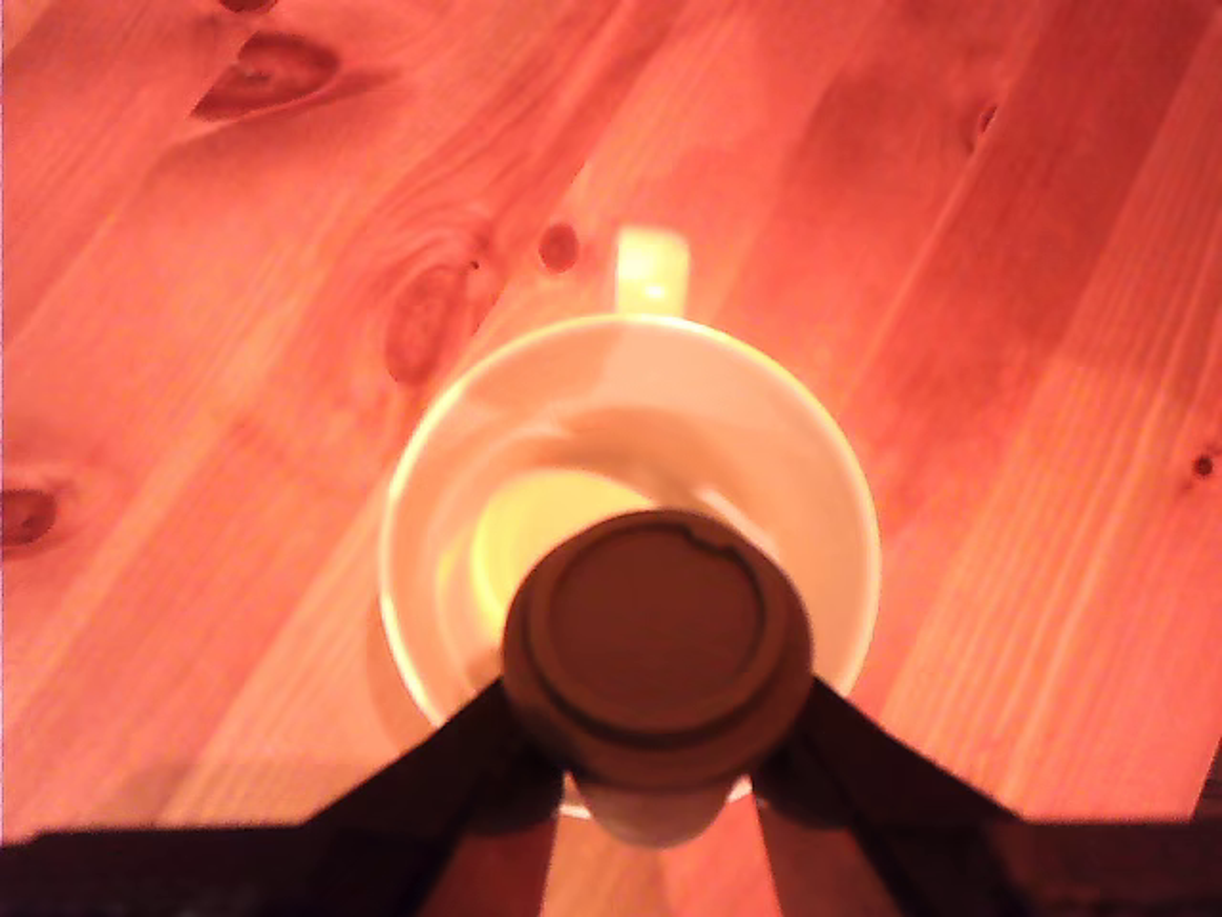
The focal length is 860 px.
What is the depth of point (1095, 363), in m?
0.243
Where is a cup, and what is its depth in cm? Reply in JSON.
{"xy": [596, 419], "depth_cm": 19.0}
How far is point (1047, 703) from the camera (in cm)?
22.5
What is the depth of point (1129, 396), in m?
0.243
